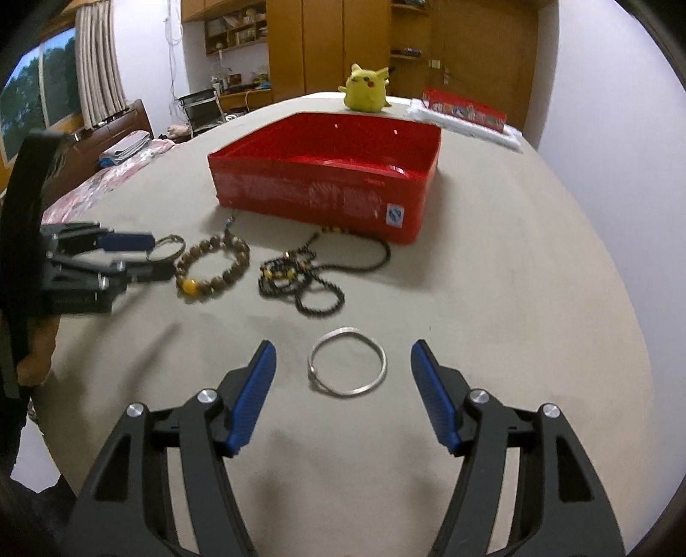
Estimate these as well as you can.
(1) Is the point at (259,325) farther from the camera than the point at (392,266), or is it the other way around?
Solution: The point at (392,266).
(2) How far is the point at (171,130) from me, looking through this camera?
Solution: 196.9 cm.
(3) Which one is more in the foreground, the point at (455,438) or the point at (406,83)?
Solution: The point at (455,438).
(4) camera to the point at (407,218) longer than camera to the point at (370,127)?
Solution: No.
